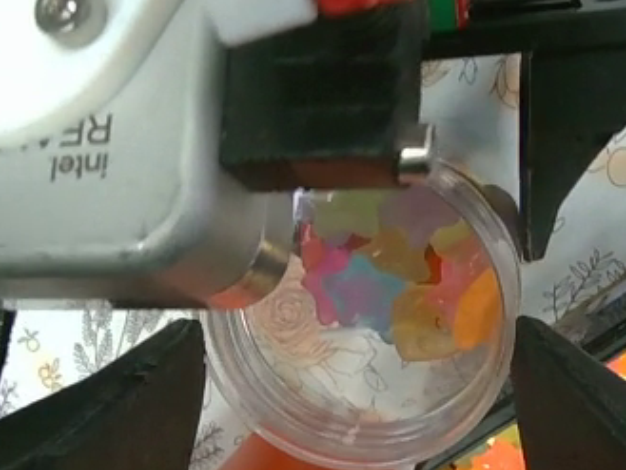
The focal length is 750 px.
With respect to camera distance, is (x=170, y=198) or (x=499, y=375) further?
(x=499, y=375)

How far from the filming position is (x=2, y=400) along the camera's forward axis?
32.4 centimetres

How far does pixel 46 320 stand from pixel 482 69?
198 millimetres

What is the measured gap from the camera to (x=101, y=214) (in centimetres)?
6.5

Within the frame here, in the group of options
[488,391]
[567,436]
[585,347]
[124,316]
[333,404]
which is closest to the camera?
[567,436]

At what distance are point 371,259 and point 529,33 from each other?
9.5 centimetres

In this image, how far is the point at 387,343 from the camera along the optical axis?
0.640 feet

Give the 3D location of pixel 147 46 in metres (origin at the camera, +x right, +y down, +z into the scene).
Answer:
(-0.014, -0.016, 0.065)

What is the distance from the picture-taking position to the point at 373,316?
0.195 m

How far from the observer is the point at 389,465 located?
15.0 centimetres

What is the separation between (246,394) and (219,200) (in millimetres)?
100

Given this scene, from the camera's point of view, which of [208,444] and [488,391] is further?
[208,444]

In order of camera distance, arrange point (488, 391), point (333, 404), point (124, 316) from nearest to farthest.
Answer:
1. point (488, 391)
2. point (333, 404)
3. point (124, 316)

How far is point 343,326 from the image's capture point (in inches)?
7.76

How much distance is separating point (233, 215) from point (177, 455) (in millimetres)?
77

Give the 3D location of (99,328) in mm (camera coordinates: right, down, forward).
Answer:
(-84, 37, 304)

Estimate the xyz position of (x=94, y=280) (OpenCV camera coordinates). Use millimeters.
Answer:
(-19, 4, 68)

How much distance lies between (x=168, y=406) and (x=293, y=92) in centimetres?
7.6

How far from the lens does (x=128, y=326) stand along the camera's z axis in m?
0.301

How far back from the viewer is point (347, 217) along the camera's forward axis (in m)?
0.183

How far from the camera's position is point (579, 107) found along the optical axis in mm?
108

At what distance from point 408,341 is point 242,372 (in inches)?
2.00

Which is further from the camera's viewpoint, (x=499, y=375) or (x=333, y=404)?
(x=333, y=404)
